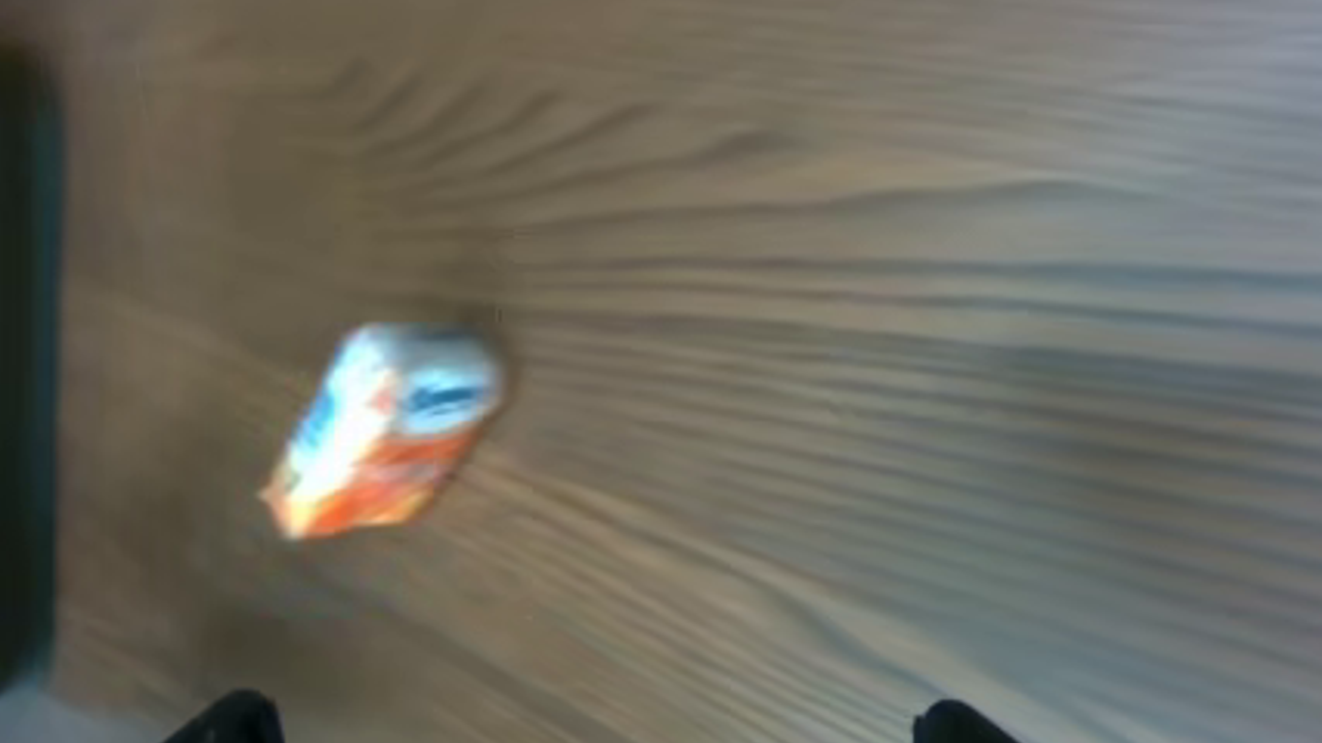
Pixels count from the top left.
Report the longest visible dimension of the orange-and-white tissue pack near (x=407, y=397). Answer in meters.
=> ~0.083 meters
